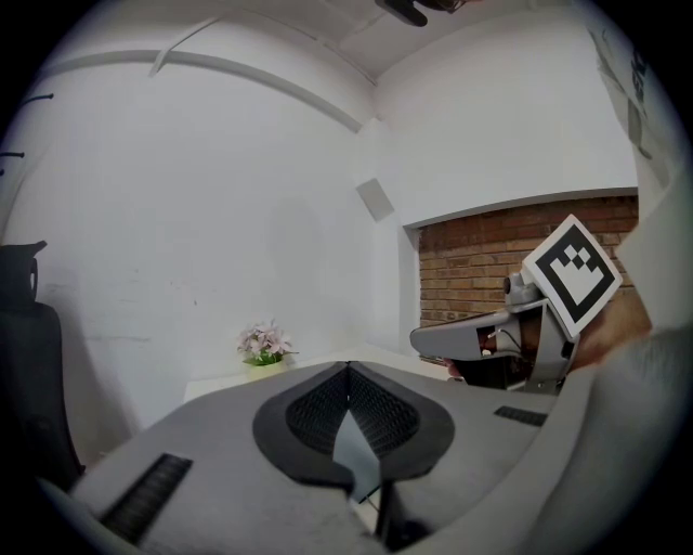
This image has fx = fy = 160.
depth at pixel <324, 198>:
77.6 cm.
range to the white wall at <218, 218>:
47.1 cm.
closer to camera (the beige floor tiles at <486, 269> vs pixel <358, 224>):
Beige floor tiles not visible.
